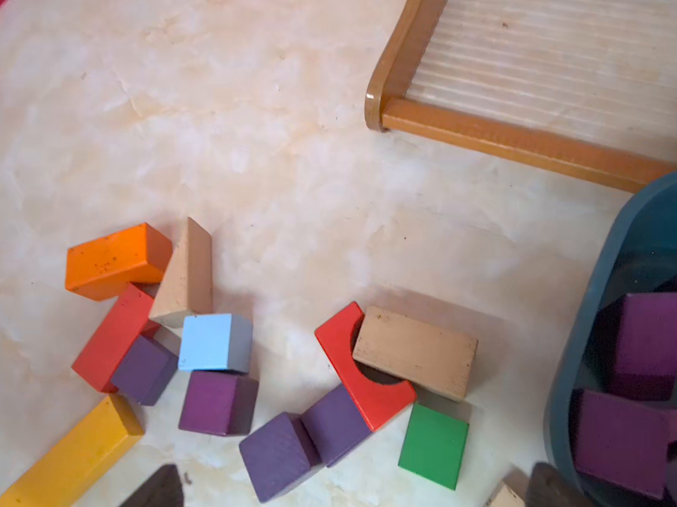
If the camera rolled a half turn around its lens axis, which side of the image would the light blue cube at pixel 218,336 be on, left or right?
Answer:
right
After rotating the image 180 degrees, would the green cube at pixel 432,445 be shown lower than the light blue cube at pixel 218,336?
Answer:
no
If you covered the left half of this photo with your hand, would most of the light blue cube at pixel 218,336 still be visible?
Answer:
no
